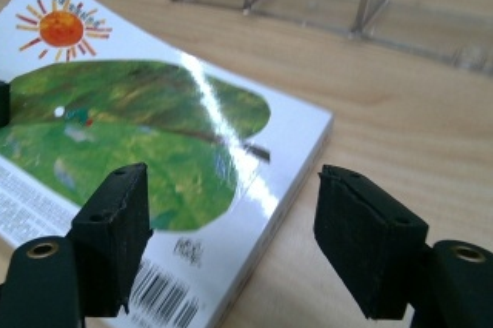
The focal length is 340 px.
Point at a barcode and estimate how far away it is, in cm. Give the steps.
Location: (159, 291)
Endpoints: (150, 318), (175, 277)
Apparent size = sqrt((175 - 150)**2 + (318 - 277)**2) = 48 px
Physical size ~ 1.7 cm
Depth = focal length * physical size / apparent size = 340 * 1.7 / 48 = 12.0 cm
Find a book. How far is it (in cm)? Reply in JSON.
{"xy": [120, 102], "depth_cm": 17.0}
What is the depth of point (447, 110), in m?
0.168
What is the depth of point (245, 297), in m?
0.132
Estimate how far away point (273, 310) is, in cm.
12.7
